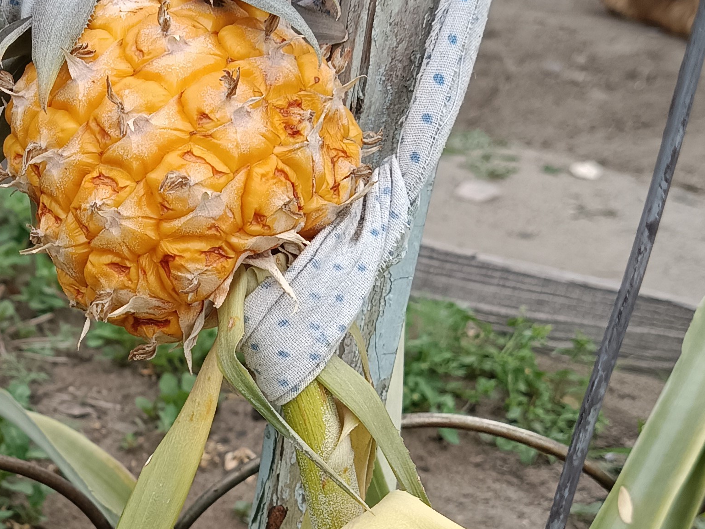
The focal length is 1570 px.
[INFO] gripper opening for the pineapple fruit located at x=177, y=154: 10 cm
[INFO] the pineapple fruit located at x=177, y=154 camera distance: 46 cm
